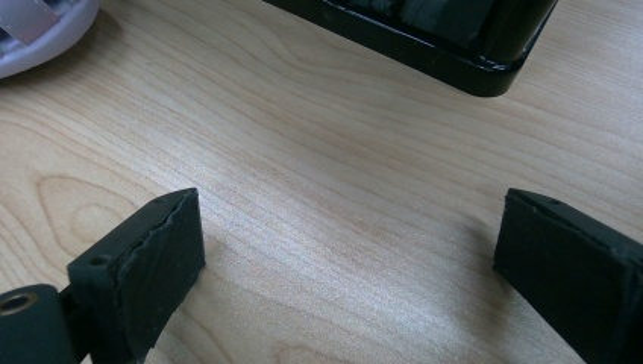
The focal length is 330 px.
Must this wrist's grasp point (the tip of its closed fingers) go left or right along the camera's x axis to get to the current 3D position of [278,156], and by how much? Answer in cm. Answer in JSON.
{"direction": "left", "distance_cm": 2.4}

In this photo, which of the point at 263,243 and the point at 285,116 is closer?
the point at 263,243

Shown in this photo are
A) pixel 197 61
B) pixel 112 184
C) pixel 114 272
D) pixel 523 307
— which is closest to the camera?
pixel 114 272

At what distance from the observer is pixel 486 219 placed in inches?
4.13

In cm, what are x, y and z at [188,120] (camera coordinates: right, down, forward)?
(-5.0, -2.3, 12.5)

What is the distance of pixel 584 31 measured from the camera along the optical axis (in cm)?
14.6

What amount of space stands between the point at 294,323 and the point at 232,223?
0.119 feet

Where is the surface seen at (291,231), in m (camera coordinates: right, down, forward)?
(-0.009, 0.016, 0.104)

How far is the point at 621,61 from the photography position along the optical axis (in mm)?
136

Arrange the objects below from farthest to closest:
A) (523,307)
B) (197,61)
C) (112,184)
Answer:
(197,61) > (112,184) > (523,307)

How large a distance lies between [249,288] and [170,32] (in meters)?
0.120

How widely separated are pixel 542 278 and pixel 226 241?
3.31 inches

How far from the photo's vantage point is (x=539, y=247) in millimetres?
72

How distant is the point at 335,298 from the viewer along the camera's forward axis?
9.4 centimetres

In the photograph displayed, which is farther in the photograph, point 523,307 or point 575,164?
point 575,164

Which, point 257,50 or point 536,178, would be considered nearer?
point 536,178

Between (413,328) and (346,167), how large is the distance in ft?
0.176

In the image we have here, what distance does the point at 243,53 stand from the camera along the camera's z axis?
140 mm

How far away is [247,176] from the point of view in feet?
0.371

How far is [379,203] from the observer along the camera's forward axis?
108mm

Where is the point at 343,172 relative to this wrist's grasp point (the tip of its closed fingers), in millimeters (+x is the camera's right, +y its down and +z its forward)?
(-1, -10, 1)

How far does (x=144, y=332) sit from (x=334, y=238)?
5.7 centimetres

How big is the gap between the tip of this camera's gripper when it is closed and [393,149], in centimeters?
2.5

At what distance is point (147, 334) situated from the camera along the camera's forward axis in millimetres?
62

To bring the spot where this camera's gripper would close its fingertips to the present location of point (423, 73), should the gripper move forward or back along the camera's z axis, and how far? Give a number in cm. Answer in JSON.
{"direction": "forward", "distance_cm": 2.1}

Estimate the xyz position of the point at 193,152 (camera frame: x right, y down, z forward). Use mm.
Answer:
(-46, -10, 118)

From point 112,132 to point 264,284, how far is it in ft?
0.271
